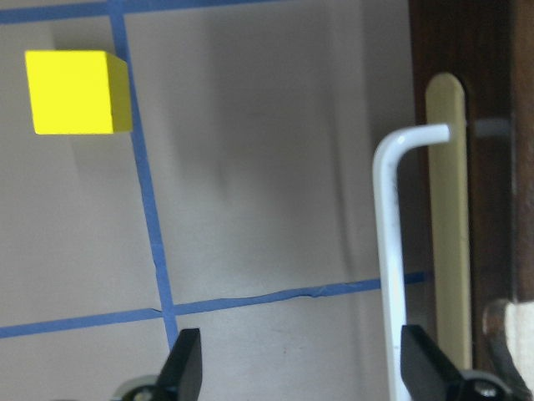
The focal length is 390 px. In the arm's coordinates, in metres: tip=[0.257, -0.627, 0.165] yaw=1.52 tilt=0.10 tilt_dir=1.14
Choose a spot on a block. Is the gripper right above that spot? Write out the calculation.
Block: at (78, 87)
Spot straight below the gripper: (265, 239)
Offset right in the picture ≈ -0.121 m
Offset up in the picture ≈ 0.119 m
Picture right, in the arm's axes = (cos(yaw), sin(yaw)) = (cos(1.52), sin(1.52)) = (0.051, 0.999)
Picture up, in the arm's axes = (-sin(yaw), cos(yaw)) = (-0.999, 0.051)
Move = offset right · picture right + offset up · picture up = -0.121 · (0.051, 0.999) + 0.119 · (-0.999, 0.051) = (-0.125, -0.115) m
Goal = tip + move = (0.257, -0.627) + (-0.125, -0.115) = (0.132, -0.742) m
Distance to move = √((-0.125)² + (-0.115)²) = 0.170 m
Lined up (within 0.02 m)? 0.170 ≥ 0.02, so no
